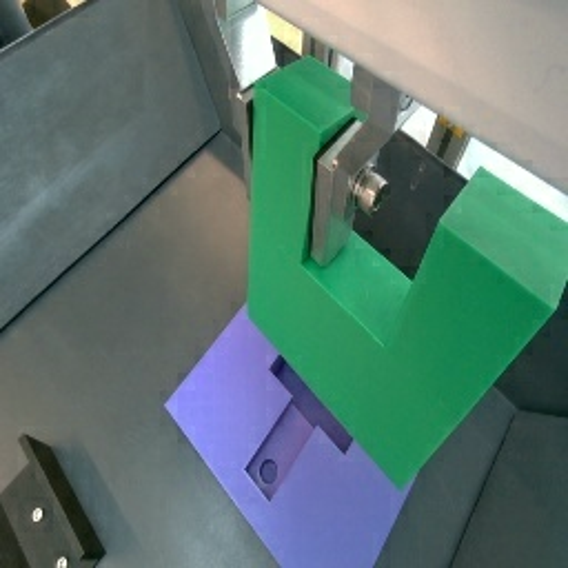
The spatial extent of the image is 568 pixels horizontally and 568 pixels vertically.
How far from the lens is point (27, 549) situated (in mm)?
358

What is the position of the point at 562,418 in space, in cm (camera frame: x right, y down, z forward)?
(31.2, 11.1, 37.6)

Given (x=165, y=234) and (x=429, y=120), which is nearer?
(x=429, y=120)

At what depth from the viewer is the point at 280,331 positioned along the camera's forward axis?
17.5 centimetres

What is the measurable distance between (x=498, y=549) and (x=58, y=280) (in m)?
0.584

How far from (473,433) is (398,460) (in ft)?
1.074

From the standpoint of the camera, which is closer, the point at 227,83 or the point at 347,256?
the point at 347,256

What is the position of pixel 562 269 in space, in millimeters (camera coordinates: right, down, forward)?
(72, -3, 87)

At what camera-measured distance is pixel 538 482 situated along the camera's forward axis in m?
0.354

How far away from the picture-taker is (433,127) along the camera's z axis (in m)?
0.415

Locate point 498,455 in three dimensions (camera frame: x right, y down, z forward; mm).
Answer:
(254, 149, 395)

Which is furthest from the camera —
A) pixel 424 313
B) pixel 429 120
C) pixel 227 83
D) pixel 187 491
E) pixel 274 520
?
pixel 227 83

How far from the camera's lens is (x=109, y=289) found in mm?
482

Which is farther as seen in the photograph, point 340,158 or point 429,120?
point 429,120

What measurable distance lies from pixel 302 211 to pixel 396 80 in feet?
0.192

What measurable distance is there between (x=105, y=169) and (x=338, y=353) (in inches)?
18.87

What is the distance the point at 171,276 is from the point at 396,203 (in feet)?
1.026

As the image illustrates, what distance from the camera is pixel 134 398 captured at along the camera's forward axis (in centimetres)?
42.5

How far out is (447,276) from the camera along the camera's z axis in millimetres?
97

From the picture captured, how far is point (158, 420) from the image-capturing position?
0.415 meters

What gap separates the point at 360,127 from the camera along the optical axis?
11.0 centimetres

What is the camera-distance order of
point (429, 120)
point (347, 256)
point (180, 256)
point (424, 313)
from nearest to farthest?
point (424, 313) → point (347, 256) → point (429, 120) → point (180, 256)

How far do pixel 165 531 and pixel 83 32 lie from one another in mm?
505
